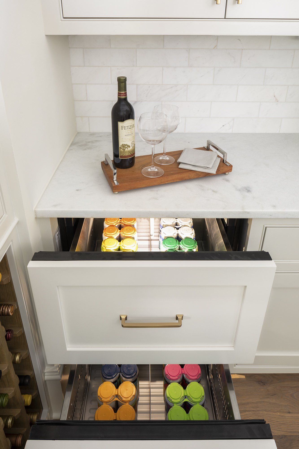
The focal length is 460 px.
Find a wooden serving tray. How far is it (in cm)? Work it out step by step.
Location: (168, 176)
Endpoints: (105, 176), (232, 165)
Size in pixels = √((232 - 105)² + (176 - 165)²) = 127 px
Physical size ≈ 40.3 cm
Depth = focal length × physical size / size in pixels = 460 × 40.3 / 127 = 146.0 cm
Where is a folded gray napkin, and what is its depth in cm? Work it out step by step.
Location: (202, 168)
Endpoints: (178, 168), (217, 166)
Size in pixels = √((217 - 178)² + (168 - 166)²) = 39 px
Physical size ≈ 12.6 cm
Depth = focal length × physical size / size in pixels = 460 × 12.6 / 39 = 148.6 cm
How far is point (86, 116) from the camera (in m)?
1.831
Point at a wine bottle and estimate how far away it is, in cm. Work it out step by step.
Location: (123, 127)
Endpoints: (121, 76), (124, 168)
Size in pixels = √((124 - 121)² + (168 - 76)²) = 92 px
Physical size ≈ 28.5 cm
Depth = focal length × physical size / size in pixels = 460 × 28.5 / 92 = 142.5 cm
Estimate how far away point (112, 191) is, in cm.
138.6
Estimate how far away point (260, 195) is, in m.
1.381
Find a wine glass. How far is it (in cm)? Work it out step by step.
Location: (153, 137)
Endpoints: (152, 177), (153, 111)
Size in pixels = √((153 - 152)² + (177 - 111)²) = 66 px
Physical size ≈ 20.2 cm
Depth = focal length × physical size / size in pixels = 460 × 20.2 / 66 = 140.8 cm
